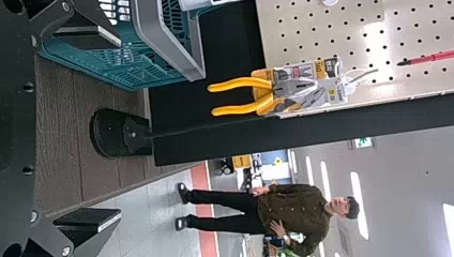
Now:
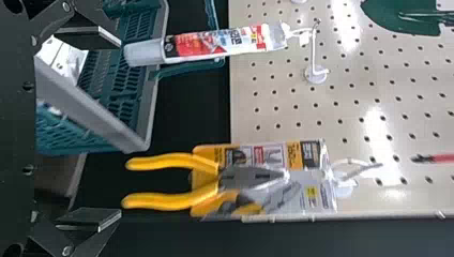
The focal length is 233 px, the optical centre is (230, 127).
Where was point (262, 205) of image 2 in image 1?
[301, 103]
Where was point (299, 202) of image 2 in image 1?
[324, 99]
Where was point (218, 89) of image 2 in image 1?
[244, 18]
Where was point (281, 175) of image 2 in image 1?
[312, 83]
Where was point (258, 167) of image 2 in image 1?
[297, 80]
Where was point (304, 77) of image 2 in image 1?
[320, 1]
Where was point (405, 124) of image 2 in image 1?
[398, 35]
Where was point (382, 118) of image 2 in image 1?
[381, 31]
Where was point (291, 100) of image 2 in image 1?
[310, 23]
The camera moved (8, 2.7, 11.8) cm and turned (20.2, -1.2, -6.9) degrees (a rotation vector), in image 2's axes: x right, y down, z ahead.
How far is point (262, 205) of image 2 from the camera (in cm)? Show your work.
Match in image 1: (301, 103)
Lens distortion: small
Without the rotation = (301, 103) rotated by (-20.2, 1.2, 6.9) degrees = (306, 196)
Shift in x = 306 - 262 = 44 px
Pixels from centre = 306 - 230 = 76 px
Depth = (focal length · move right - pixels from centre · move ahead) / shift = (233 · 8 - 76 · 11.8) / 44 = (1864 - 896.8) / 44 = 967.2 / 44 = 22.0 cm
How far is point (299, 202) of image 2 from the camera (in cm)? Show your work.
Match in image 1: (324, 99)
Lens distortion: small
Without the rotation = (324, 99) rotated by (-20.2, 1.2, 6.9) degrees = (330, 195)
Shift in x = 330 - 299 = 31 px
Pixels from centre = 330 - 230 = 100 px
Depth = (focal length · move right - pixels from centre · move ahead) / shift = (233 · 8 - 100 · 11.8) / 31 = (1864 - 1180) / 31 = 684 / 31 = 22.1 cm
